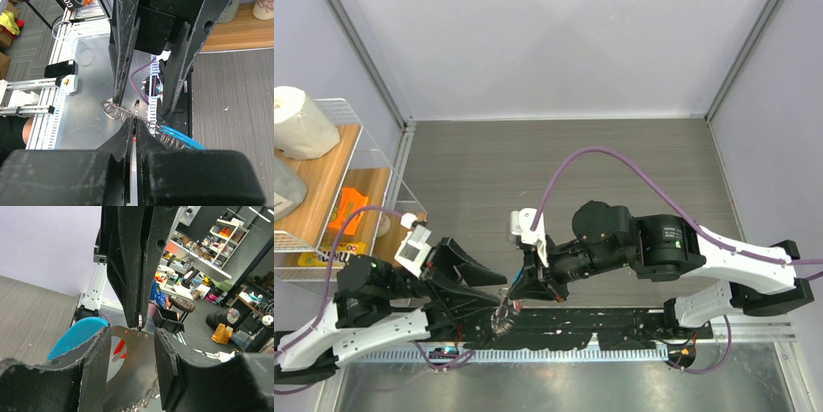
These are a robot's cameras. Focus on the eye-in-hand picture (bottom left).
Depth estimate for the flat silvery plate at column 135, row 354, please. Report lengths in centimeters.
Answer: 15 centimeters.
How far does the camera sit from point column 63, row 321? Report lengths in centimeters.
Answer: 68 centimeters.
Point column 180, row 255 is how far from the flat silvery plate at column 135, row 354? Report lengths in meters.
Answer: 0.92 meters.
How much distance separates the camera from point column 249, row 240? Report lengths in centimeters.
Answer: 423 centimeters.
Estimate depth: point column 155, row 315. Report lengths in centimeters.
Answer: 96 centimeters.
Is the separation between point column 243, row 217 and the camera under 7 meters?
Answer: Yes.
